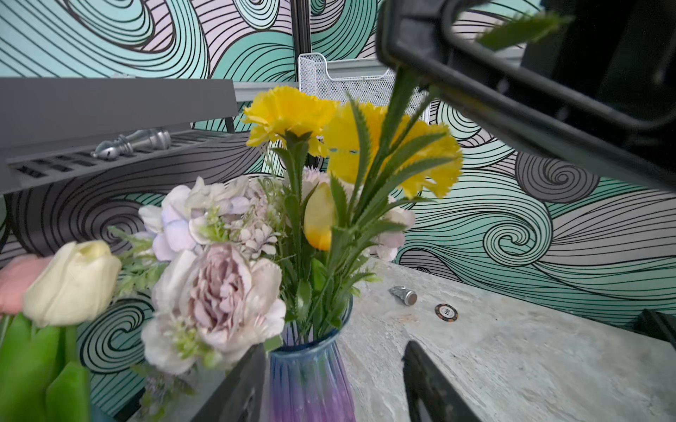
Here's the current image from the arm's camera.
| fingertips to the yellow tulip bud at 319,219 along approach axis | 8.2 cm |
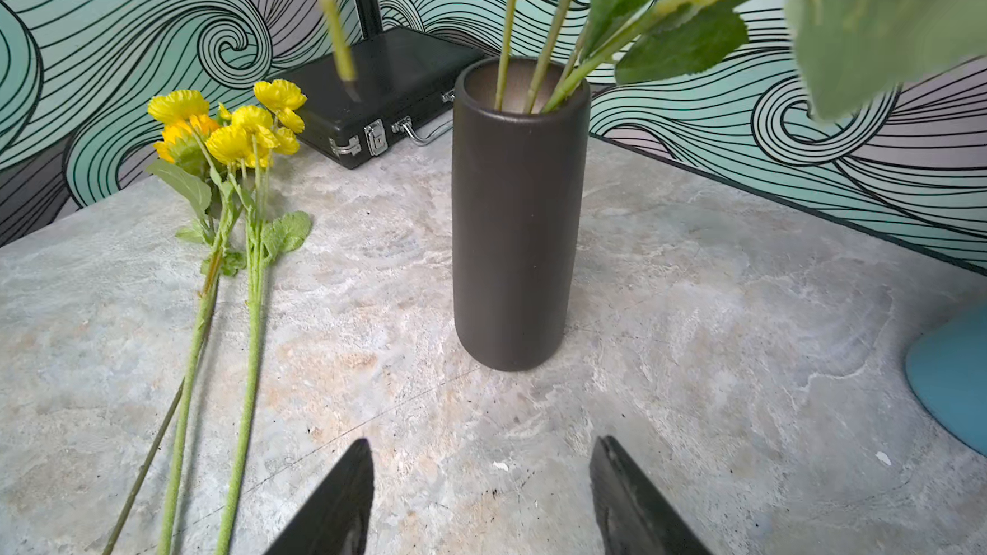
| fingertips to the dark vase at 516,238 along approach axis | 14.8 cm |
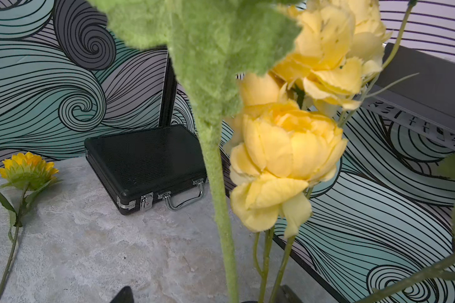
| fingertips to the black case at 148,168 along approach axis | 39.2 cm |
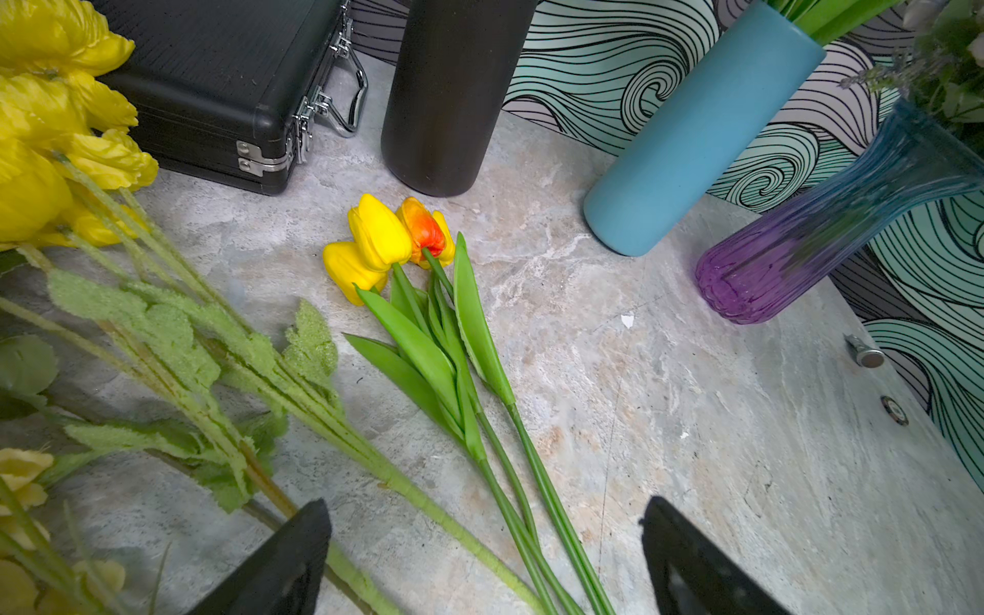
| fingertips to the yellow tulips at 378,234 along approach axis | 15.3 cm |
